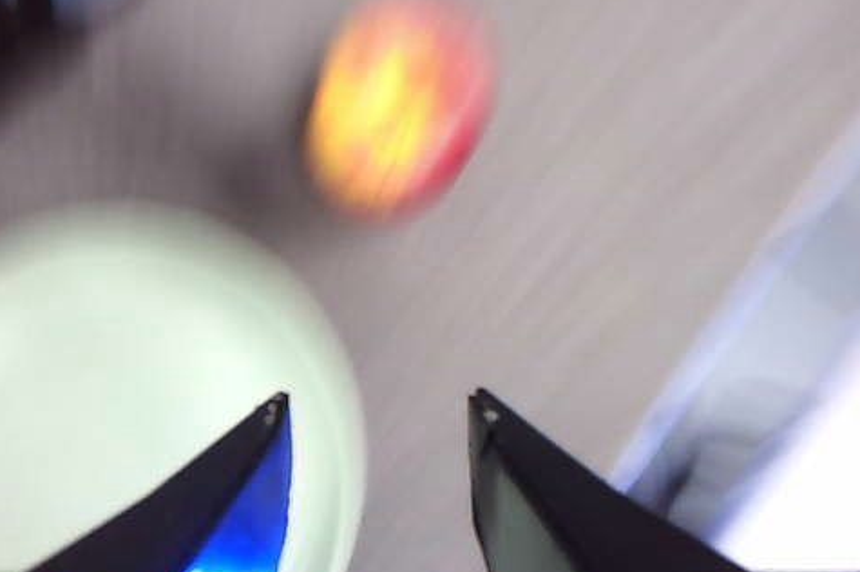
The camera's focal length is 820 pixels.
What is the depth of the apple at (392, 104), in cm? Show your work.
Actual size: about 6.7 cm
Opposite edges: (318, 80), (479, 134)
Size in pixels = sqrt((479 - 318)^2 + (134 - 80)^2) = 170 px
Distance from the camera = focal length * actual size / size in pixels = 820 * 6.7 / 170 = 32.3 cm
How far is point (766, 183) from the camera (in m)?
0.38
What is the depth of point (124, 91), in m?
0.38
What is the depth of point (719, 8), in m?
0.39
